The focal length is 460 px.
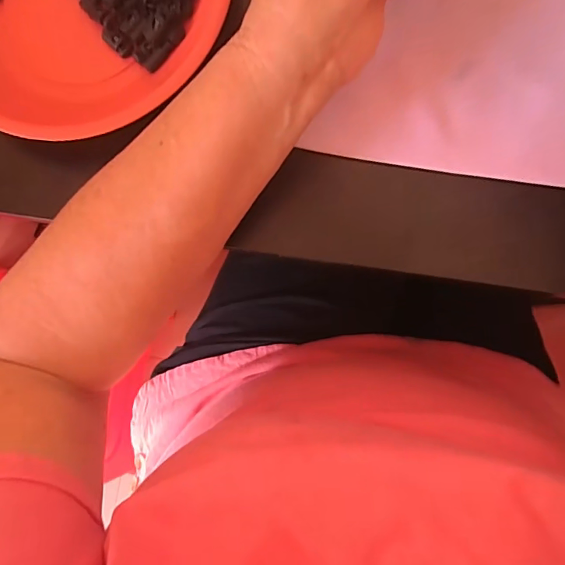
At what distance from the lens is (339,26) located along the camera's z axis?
0.680 feet

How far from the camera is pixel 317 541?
179 millimetres

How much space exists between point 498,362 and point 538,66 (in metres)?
0.223

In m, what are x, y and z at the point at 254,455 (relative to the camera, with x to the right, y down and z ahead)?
(-0.014, 0.077, 0.202)

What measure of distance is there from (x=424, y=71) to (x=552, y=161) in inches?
3.44

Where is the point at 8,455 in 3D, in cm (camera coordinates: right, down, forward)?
(-12.2, 7.6, 18.7)

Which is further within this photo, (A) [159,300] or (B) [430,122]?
(B) [430,122]

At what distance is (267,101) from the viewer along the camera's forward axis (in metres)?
0.212

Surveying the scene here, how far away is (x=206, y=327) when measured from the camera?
1.405 ft

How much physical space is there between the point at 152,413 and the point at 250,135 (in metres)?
0.292

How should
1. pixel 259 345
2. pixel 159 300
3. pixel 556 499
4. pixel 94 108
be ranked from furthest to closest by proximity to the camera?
pixel 259 345, pixel 94 108, pixel 159 300, pixel 556 499

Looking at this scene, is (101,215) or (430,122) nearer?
(101,215)

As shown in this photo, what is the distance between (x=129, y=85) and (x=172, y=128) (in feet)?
0.315

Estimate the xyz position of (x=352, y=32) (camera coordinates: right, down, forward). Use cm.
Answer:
(2.8, -11.0, 21.4)

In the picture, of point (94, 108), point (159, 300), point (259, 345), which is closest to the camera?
point (159, 300)

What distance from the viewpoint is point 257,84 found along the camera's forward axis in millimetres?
208

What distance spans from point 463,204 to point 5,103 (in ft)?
0.921

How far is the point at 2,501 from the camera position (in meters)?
0.170

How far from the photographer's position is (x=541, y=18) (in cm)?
28.9

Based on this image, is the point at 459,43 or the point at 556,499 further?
the point at 459,43

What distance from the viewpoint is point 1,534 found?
0.160 metres

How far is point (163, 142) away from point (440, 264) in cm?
17.0

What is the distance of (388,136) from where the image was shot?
28.2cm
